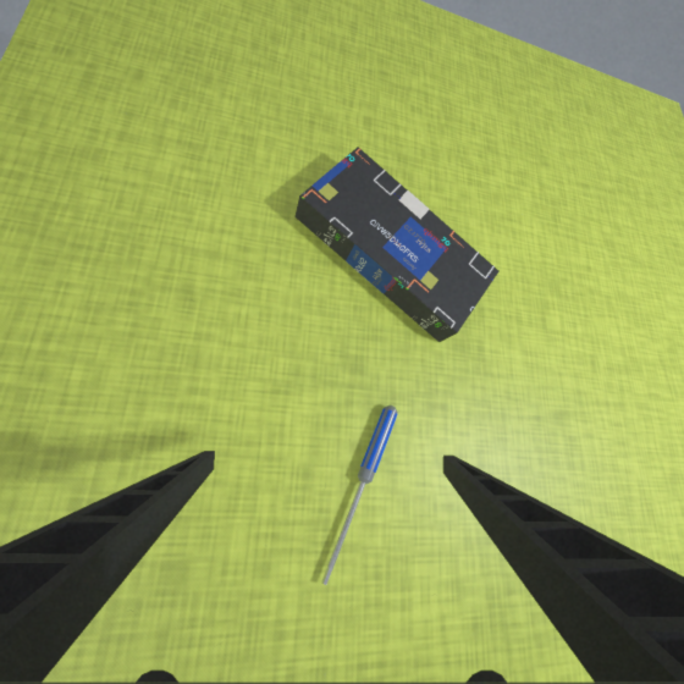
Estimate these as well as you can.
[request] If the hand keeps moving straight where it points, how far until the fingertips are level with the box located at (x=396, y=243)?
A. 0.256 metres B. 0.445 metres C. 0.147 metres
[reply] C. 0.147 metres
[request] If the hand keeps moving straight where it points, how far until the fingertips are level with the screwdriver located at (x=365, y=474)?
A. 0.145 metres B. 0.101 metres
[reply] B. 0.101 metres
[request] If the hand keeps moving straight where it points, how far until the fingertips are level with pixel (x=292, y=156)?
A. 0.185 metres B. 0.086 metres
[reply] A. 0.185 metres
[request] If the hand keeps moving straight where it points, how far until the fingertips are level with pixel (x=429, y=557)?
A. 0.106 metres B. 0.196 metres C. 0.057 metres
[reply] A. 0.106 metres
